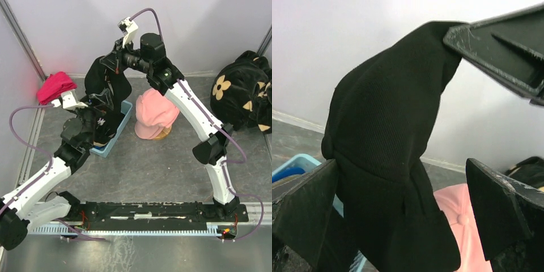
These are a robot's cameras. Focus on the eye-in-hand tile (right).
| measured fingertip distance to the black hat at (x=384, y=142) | 2.5 centimetres |
